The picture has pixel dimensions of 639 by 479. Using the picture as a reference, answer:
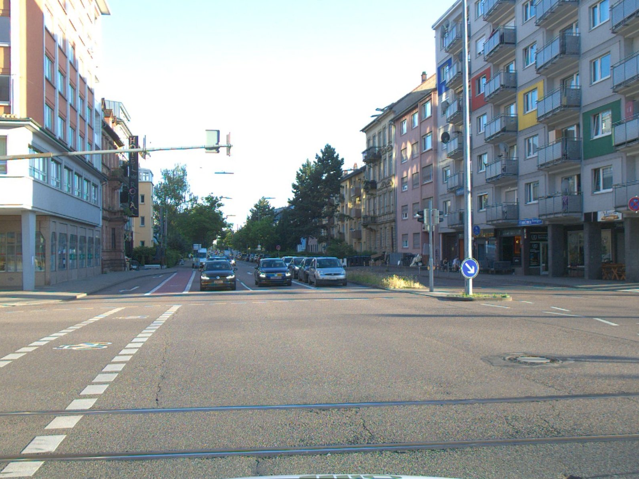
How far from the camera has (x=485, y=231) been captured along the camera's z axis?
156ft

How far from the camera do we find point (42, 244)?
125 feet

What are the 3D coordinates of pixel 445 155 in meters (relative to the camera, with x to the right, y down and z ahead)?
(10.52, -6.75, 53.98)

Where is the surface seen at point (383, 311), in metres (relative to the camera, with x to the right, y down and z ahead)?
(1.41, 1.53, 14.29)

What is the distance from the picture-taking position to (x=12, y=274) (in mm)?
37919

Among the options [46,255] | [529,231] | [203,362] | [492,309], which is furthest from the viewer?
[529,231]

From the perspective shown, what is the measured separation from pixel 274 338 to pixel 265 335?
2.04ft

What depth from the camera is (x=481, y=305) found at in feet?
52.0

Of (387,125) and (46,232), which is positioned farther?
(387,125)

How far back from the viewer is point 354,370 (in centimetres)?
777

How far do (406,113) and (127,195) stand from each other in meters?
31.2

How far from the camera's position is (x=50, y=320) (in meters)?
13.9

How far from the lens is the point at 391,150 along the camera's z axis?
71128 mm

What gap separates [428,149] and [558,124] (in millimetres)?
20093

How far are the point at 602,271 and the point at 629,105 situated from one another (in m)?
9.24

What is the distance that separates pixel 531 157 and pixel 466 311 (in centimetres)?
2900

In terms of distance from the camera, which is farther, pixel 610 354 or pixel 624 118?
pixel 624 118

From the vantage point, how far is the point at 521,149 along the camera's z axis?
42.3 meters

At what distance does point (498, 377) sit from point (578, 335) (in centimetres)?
377

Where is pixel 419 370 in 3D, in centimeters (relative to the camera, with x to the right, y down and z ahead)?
(121, 151, 779)

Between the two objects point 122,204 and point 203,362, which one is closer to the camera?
point 203,362

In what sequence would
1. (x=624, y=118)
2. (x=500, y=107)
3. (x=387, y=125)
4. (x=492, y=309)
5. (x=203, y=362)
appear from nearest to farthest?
(x=203, y=362), (x=492, y=309), (x=624, y=118), (x=500, y=107), (x=387, y=125)

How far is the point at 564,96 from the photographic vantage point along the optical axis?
35875mm
